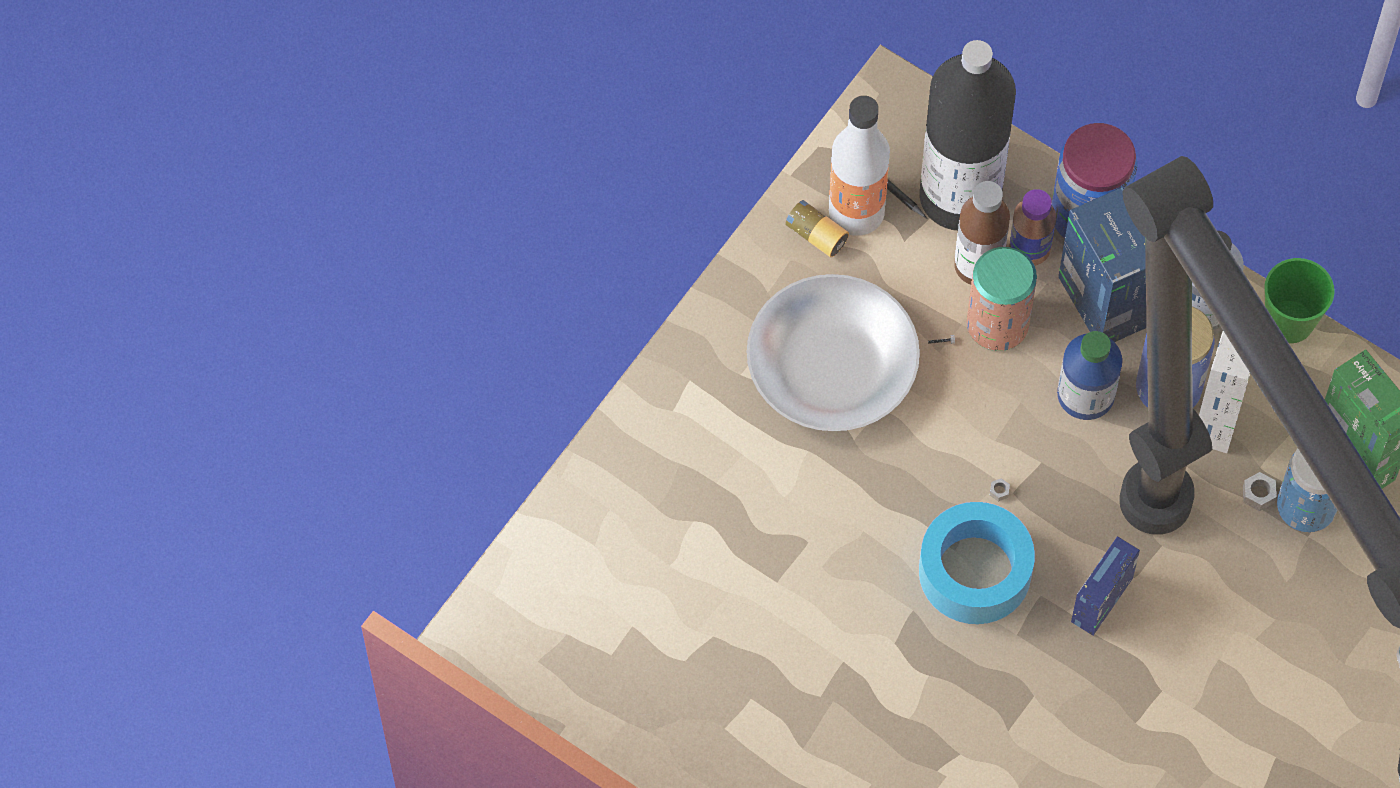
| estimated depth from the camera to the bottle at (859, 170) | 4.30 meters |
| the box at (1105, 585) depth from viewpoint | 4.18 meters |
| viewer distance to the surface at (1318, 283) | 4.34 meters |
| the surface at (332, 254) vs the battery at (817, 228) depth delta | 1.02 meters |
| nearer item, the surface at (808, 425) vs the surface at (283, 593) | the surface at (808, 425) |
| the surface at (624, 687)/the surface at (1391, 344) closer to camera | the surface at (624, 687) |
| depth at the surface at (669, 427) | 4.34 meters |
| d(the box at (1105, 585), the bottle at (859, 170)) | 0.50 meters |
